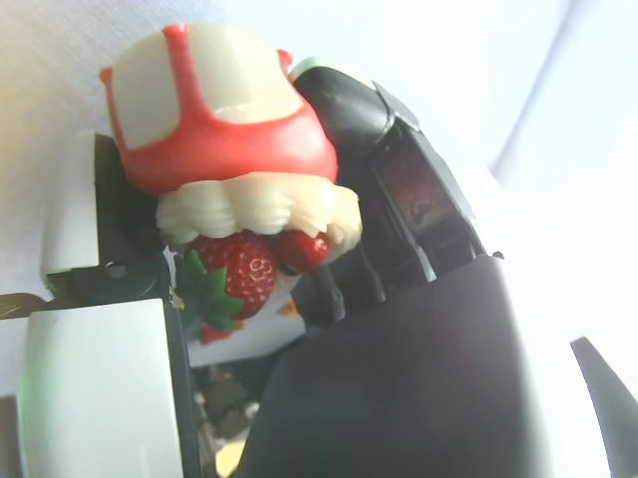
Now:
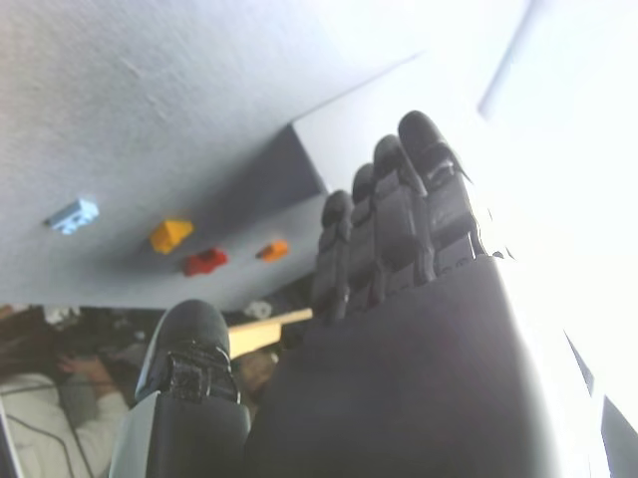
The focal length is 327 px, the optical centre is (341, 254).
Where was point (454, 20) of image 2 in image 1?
[459, 79]
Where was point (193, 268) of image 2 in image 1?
[209, 336]
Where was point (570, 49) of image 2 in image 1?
[607, 88]
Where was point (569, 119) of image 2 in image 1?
[613, 164]
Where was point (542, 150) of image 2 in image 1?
[583, 194]
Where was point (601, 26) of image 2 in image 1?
out of view
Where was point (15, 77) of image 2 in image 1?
out of view
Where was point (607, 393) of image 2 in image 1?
out of view
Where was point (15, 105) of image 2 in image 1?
out of view
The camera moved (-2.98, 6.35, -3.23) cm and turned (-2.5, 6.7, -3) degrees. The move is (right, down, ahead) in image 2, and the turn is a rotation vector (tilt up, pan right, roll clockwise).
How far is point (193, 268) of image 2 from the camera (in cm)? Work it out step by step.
Same point in image 1: (209, 336)
Lens distortion: small
Without the rotation = (209, 336) rotated by (2.5, -6.7, 3) degrees = (160, 317)
Parallax in y = 317 − 268 = 49 px
Pixels from centre = 317 − 254 = 63 px
Depth = (focal length × move down − pixels from centre × move ahead) ÷ parallax = (327 × 6.35 − 63 × (-3.23)) ÷ 49 = (2076.45 − (-203.49)) ÷ 49 = 2279.94 ÷ 49 = 46.5 cm
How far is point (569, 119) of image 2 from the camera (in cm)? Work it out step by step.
Same point in image 1: (613, 164)
Lens distortion: small
Without the rotation = (613, 164) rotated by (2.5, -6.7, 3) degrees = (561, 169)
Parallax in y = 169 − 119 = 50 px
Pixels from centre = 169 − 254 = -85 px
Depth = (focal length × move down − pixels from centre × move ahead) ÷ parallax = (327 × 6.35 − (-85) × (-3.23)) ÷ 50 = (2076.45 − 274.55) ÷ 50 = 1801.9 ÷ 50 = 36.0 cm
